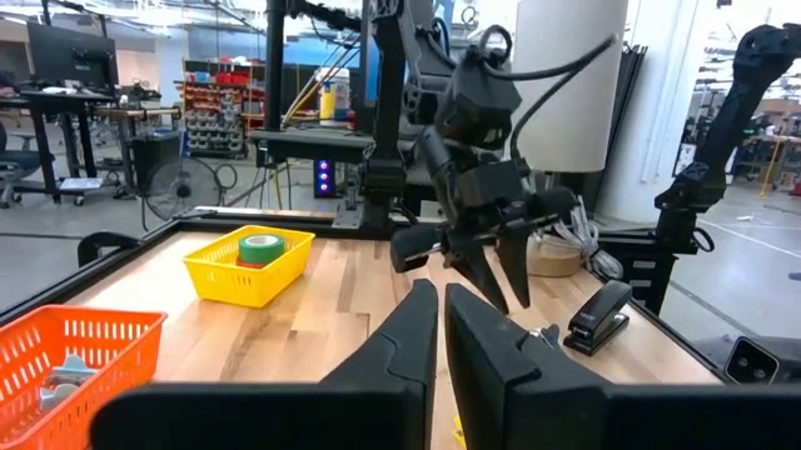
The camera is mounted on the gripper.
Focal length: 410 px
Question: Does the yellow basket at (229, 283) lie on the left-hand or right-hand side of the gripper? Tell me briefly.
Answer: Hmm, left.

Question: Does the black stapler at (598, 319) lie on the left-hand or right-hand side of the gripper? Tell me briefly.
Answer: Hmm, right.

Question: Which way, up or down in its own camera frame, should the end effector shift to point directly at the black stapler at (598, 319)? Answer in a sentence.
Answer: Camera frame says down.

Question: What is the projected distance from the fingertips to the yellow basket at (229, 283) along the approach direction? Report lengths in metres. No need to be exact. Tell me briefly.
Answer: Estimated 0.32 m.

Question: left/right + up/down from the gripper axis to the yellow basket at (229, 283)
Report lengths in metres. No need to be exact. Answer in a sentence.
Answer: Shift 0.21 m left and 0.16 m down.

